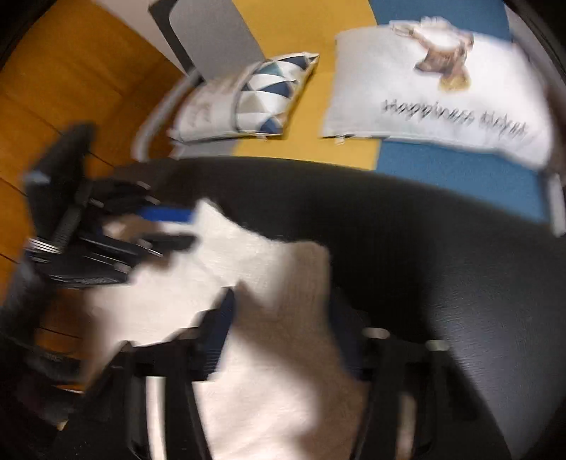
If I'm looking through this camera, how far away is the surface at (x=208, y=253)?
188 mm.
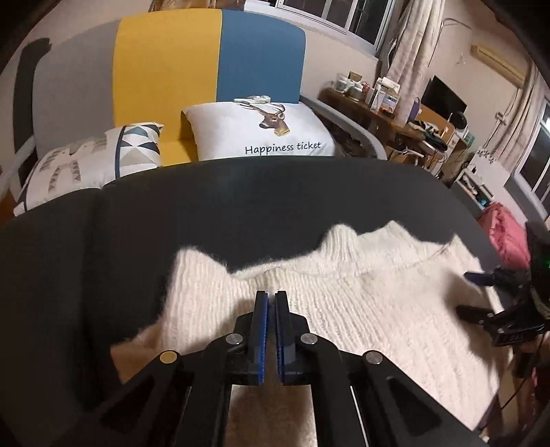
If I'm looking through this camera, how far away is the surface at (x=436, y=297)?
168 mm.
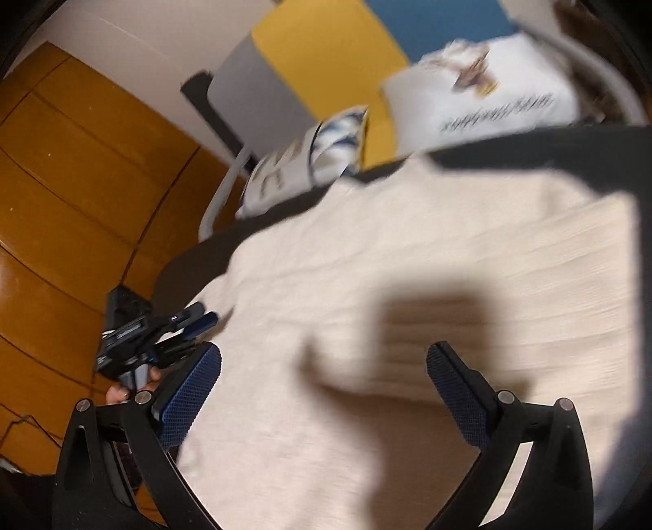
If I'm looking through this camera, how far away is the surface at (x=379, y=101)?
654 mm.
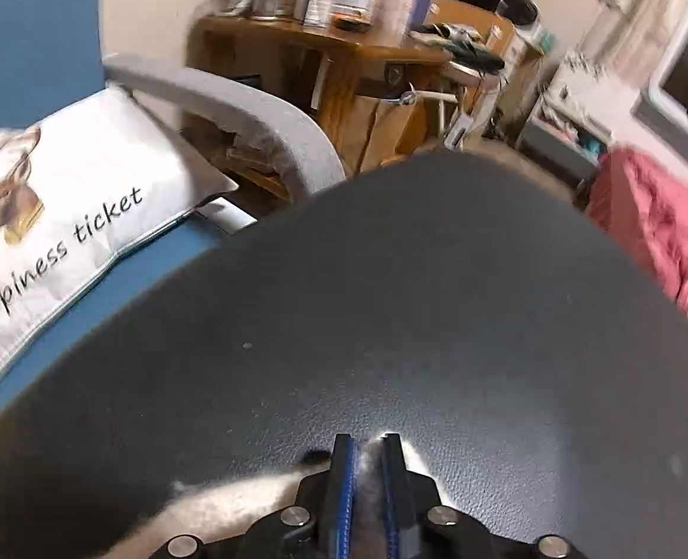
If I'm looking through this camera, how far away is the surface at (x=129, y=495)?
101 mm.
